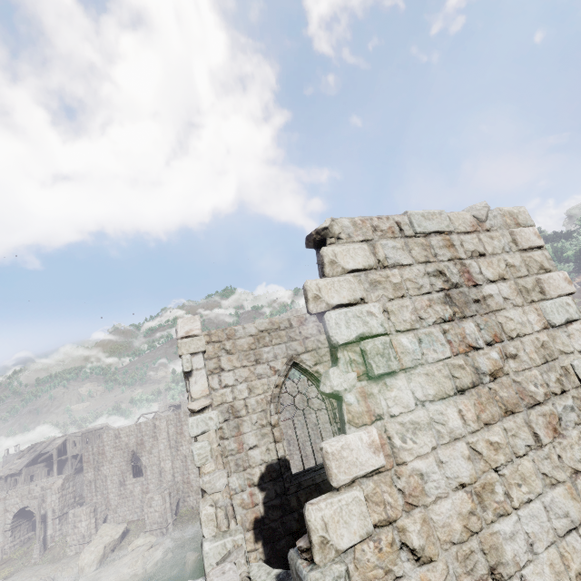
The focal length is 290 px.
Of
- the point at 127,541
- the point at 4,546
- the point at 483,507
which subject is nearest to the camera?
the point at 483,507

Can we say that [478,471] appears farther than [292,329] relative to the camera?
No

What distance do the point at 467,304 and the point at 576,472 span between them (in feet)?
7.58

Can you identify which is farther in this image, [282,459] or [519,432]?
[282,459]

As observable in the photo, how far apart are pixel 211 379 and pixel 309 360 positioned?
9.50ft

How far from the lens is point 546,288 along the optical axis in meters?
4.46

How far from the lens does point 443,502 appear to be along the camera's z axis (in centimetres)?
290

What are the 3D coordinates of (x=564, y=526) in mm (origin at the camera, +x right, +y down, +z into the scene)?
(3020, 2609, 3205)

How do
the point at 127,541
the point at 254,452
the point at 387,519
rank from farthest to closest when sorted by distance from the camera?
1. the point at 127,541
2. the point at 254,452
3. the point at 387,519

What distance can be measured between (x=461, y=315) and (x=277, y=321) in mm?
5780

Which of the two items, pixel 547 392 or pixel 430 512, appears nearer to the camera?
pixel 430 512

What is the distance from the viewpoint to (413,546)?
105 inches

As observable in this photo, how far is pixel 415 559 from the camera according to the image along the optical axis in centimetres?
264

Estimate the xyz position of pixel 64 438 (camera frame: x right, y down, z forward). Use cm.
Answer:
(-3538, 2318, 4538)

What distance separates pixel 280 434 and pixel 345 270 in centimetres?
613

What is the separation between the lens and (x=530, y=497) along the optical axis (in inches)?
126

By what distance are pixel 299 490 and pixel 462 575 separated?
5525 millimetres

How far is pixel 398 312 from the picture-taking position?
3553mm

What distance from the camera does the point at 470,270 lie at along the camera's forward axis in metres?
4.20

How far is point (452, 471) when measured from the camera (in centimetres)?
304

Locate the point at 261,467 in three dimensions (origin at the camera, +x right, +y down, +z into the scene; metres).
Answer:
(-0.73, 4.53, 7.46)

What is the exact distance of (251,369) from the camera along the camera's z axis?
8.22m

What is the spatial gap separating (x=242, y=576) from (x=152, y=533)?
112 feet
